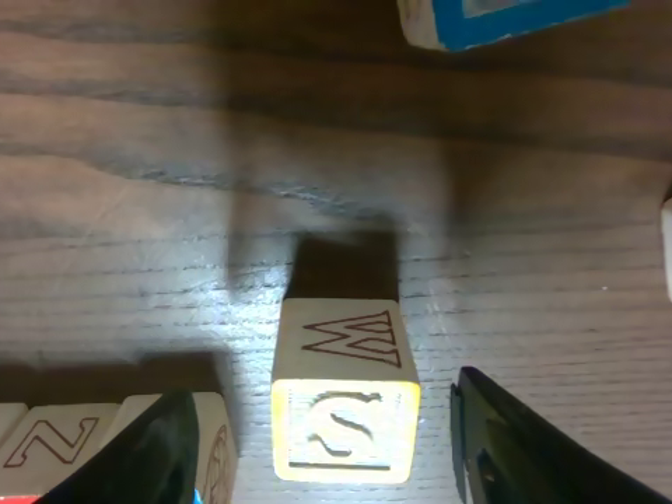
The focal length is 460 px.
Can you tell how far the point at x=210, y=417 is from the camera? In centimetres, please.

12.2 cm.

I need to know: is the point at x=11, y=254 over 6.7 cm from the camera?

Yes.

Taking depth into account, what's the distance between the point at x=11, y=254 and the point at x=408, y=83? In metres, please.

0.104 m.

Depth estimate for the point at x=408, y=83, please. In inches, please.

3.7 in.

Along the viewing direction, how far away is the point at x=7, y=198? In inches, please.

4.1 in.

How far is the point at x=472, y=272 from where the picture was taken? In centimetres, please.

11.3 cm.

